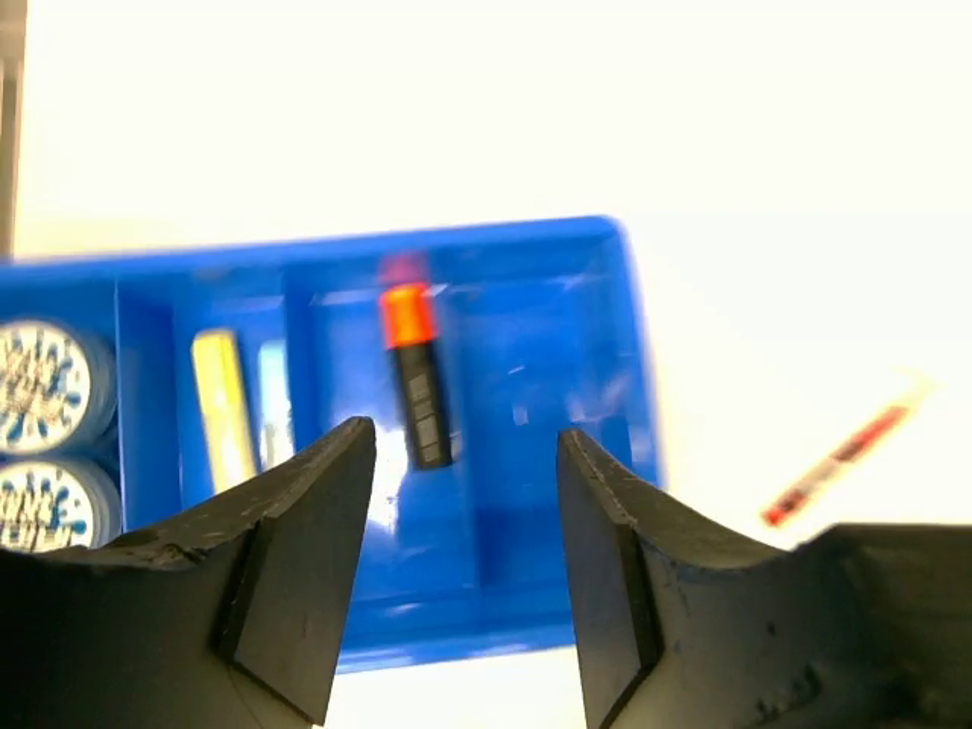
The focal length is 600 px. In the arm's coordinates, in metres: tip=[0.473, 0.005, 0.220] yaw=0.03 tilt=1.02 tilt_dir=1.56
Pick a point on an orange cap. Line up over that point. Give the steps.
Orange cap: at (406, 310)
Spot straight below the gripper: (456, 445)
Error right in the picture ≈ -0.031 m
Error up in the picture ≈ 0.077 m
Picture right, in the arm's axes = (cos(yaw), sin(yaw)) = (cos(0.03), sin(0.03)) = (1.000, 0.030)
Picture up, in the arm's axes = (-sin(yaw), cos(yaw)) = (-0.030, 1.000)
Move = error right * picture right + error up * picture up = -0.031 * (1.000, 0.030) + 0.077 * (-0.030, 1.000) = (-0.033, 0.076) m
Target = tip + move = (0.473, 0.005) + (-0.033, 0.076) = (0.440, 0.081) m
Distance to move = sqrt((-0.033)^2 + 0.076^2) = 0.083 m
Lined up before moving (within 0.02 m)? 0.083 >= 0.02, so no
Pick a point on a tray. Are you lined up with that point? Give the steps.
Tray: at (541, 353)
Spot straight below the gripper: (456, 445)
Error right in the picture ≈ 0.051 m
Error up in the picture ≈ 0.057 m
Picture right, in the arm's axes = (cos(yaw), sin(yaw)) = (cos(0.03), sin(0.03)) = (1.000, 0.030)
Picture up, in the arm's axes = (-sin(yaw), cos(yaw)) = (-0.030, 1.000)
Move = error right * picture right + error up * picture up = 0.051 * (1.000, 0.030) + 0.057 * (-0.030, 1.000) = (0.049, 0.059) m
Target = tip + move = (0.473, 0.005) + (0.049, 0.059) = (0.522, 0.064) m
Distance to move = sqrt(0.049^2 + 0.059^2) = 0.077 m
Lined up (within 0.02 m)? 0.077 >= 0.02, so no
